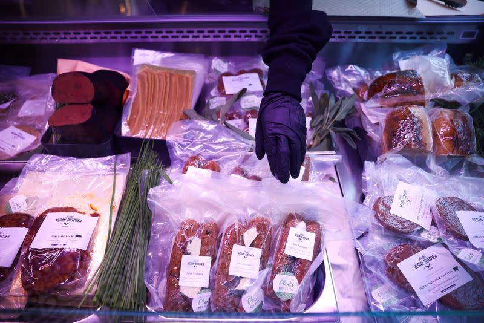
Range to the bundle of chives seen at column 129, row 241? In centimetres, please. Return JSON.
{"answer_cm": 64.9}
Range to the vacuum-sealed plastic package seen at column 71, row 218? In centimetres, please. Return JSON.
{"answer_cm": 64.2}
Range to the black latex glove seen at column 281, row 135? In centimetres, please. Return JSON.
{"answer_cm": 64.0}
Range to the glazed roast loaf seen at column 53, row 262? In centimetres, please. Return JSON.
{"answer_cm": 60.0}
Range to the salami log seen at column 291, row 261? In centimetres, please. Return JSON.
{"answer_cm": 62.3}
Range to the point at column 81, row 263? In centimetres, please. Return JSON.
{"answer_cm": 61.2}
